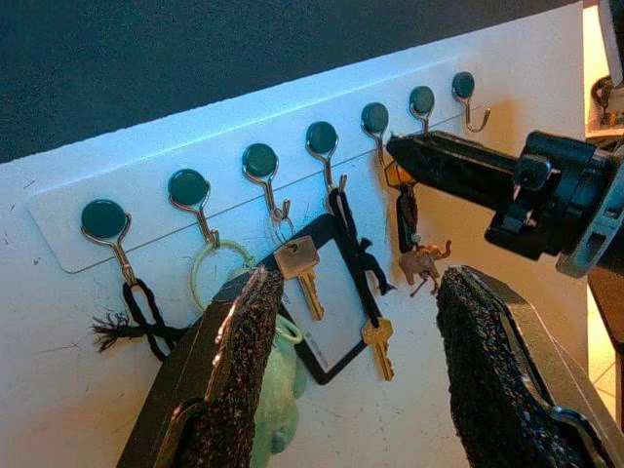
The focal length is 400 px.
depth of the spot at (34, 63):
0.177 m
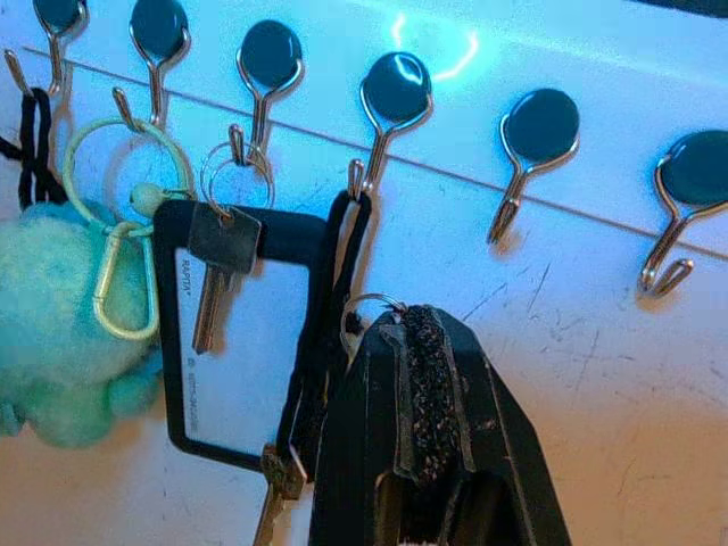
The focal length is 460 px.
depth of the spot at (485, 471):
0.065 m
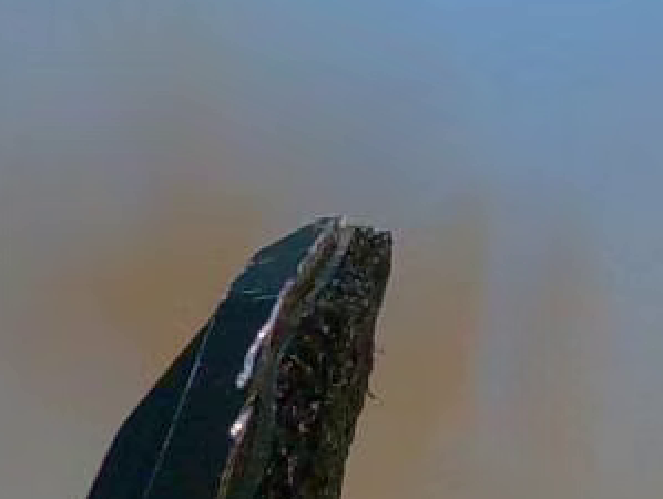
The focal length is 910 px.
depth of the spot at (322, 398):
0.091 m
